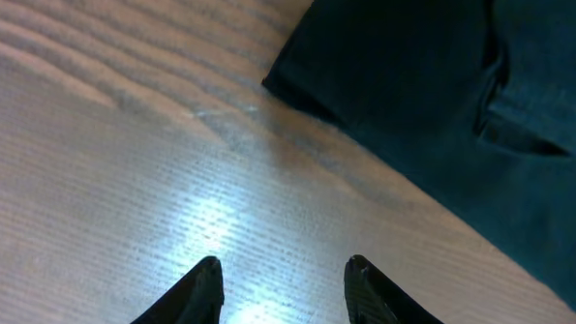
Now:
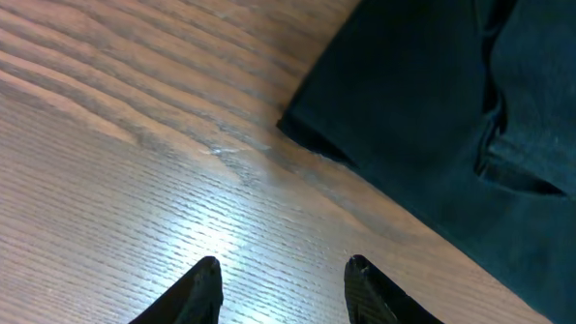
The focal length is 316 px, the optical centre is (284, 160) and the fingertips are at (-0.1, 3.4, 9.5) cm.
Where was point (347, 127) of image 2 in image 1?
[338, 86]
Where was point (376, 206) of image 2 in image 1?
[369, 171]
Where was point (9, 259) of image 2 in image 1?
out of view
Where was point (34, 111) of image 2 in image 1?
[7, 74]
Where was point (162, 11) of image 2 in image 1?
out of view
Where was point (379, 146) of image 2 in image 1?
[373, 106]
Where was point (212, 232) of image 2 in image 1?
[198, 199]
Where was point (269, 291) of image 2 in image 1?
[259, 260]
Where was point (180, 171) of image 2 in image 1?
[163, 136]
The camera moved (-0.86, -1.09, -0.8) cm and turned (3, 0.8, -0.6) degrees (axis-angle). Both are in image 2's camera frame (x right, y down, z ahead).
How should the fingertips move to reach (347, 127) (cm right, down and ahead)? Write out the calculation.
Match in image 1: (338, 86)
Lens distortion: small
Without the rotation = (338, 86) rotated by (-3, -0.8, 0.6) degrees = (334, 104)
Parallax in y = 104 - 127 = -23 px
Pixels from centre = 104 - 160 = -56 px
Depth = (focal length × move down - pixels from centre × move ahead) / parallax = (316 × (-1.09) - (-56) × (-0.8)) / (-23) = (-344.44 - 44.8) / (-23) = -389.24 / (-23) = 16.9 cm
Right of the camera = (x - centre x) × depth / focal length = (347 - 284) × 16.9 / 316 = 3.4 cm
Down from the camera = (y - centre y) × depth / focal length = (127 - 160) × 16.9 / 316 = -1.8 cm
From the fingertips = (right, down, depth) - fingertips = (3.4, -1.8, 16.9) - (-0.1, 3.4, 9.5) = (3.5, -5.2, 7.4) cm
Would closing now pinch that exact spot? no
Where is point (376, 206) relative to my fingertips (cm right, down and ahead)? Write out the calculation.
Match in image 1: (369, 171)
Lens distortion: small
Without the rotation = (369, 171) rotated by (-3, -0.8, 0.6) degrees = (364, 188)
Parallax in y = 188 - 206 = -18 px
Pixels from centre = 188 - 160 = 28 px
Depth = (focal length × move down - pixels from centre × move ahead) / parallax = (316 × (-1.09) - 28 × (-0.8)) / (-18) = (-344.44 - (-22.4)) / (-18) = -322.04 / (-18) = 17.9 cm
Right of the camera = (x - centre x) × depth / focal length = (376 - 284) × 17.9 / 316 = 5.2 cm
Down from the camera = (y - centre y) × depth / focal length = (206 - 160) × 17.9 / 316 = 2.6 cm
From the fingertips = (right, down, depth) - fingertips = (5.2, 2.6, 17.9) - (-0.1, 3.4, 9.5) = (5.3, -0.8, 8.4) cm
Would closing now pinch that exact spot? no
